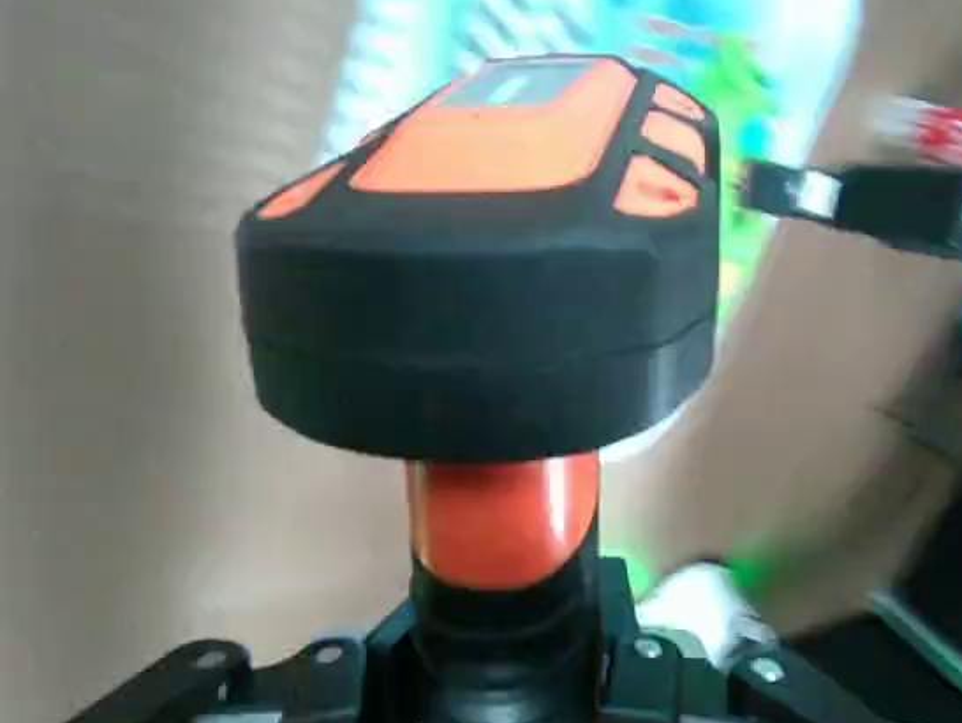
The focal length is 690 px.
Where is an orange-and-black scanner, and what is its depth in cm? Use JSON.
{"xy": [480, 295], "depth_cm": 7.6}
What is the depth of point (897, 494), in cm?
118.0
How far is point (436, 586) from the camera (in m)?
0.11
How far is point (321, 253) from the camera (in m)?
0.08
